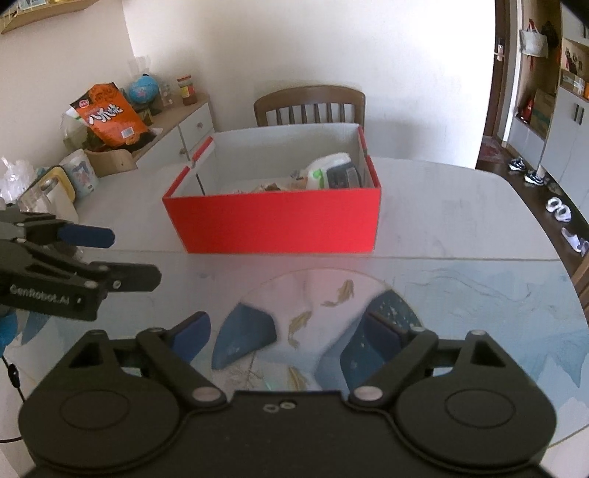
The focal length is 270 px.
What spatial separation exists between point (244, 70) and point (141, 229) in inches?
35.50

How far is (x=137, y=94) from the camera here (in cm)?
93.4

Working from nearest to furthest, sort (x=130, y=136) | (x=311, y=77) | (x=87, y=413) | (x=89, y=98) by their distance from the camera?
1. (x=87, y=413)
2. (x=89, y=98)
3. (x=130, y=136)
4. (x=311, y=77)

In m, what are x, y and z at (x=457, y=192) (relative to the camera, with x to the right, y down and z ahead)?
(0.329, -0.116, 0.452)

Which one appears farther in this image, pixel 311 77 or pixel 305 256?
pixel 311 77

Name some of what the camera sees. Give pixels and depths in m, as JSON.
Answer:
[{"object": "small globe", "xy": [142, 88], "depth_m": 0.929}, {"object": "round fish-pattern disc", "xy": [320, 305], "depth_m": 0.326}, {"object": "blue mat", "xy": [479, 294], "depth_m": 0.301}, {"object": "wooden chair", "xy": [310, 95], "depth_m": 0.989}, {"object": "side cabinet", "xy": [184, 129], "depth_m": 0.935}, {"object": "orange snack bag", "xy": [110, 118], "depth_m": 0.603}]

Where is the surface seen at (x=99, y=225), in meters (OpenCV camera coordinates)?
(-0.430, -0.060, 0.515)

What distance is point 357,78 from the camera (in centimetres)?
95.1

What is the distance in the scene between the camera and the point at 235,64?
965 millimetres

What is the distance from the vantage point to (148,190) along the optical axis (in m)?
0.58

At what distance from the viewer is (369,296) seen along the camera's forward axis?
32.6 cm

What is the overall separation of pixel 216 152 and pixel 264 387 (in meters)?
0.43

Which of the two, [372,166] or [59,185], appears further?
[59,185]

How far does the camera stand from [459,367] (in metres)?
0.06

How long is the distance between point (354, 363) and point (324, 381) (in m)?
0.04

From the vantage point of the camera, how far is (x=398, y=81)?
3.033 ft

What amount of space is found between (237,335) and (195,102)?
1138mm

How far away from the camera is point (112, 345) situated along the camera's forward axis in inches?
2.85
